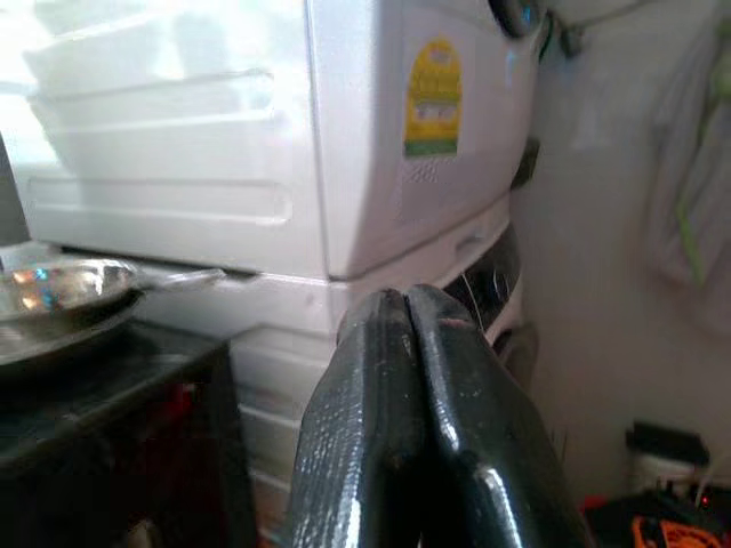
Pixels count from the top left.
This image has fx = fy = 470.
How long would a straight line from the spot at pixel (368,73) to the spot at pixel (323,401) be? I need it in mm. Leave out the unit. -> 272
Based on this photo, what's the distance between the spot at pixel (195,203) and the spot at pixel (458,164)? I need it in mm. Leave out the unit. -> 241
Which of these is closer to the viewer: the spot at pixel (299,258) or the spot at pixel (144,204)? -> spot at pixel (299,258)
